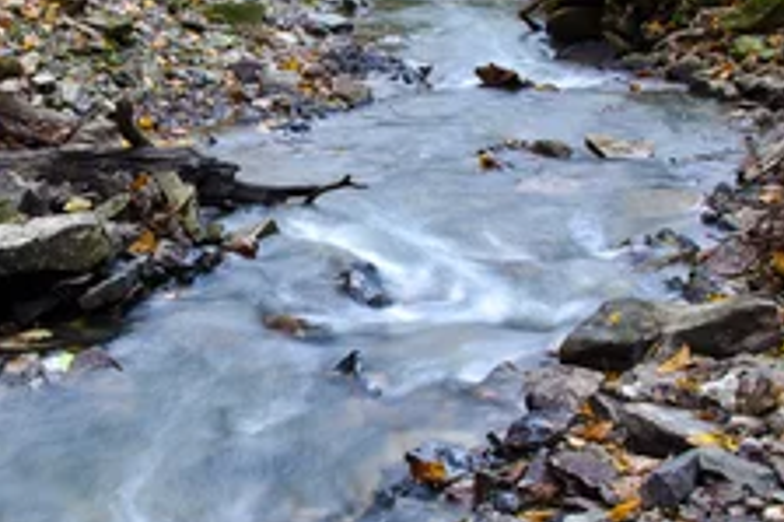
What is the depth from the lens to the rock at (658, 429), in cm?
420.3
